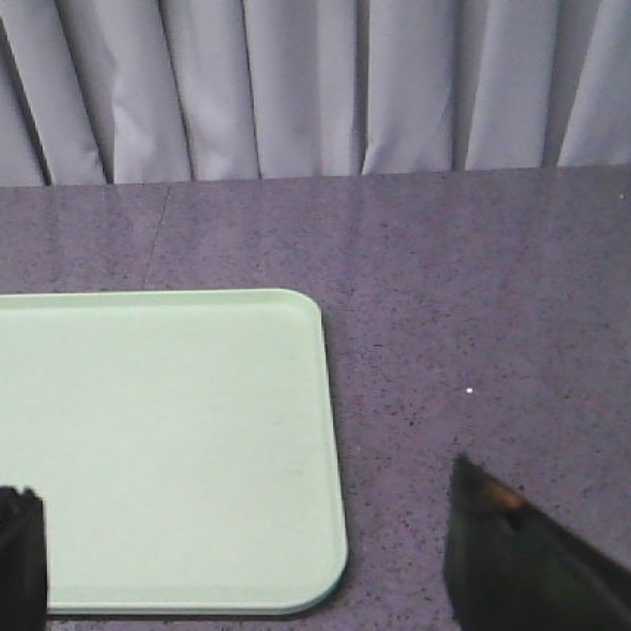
sideways offset of the tray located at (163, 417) from fingertips	Left by 4 cm
the tray distance along gripper axis	30 cm
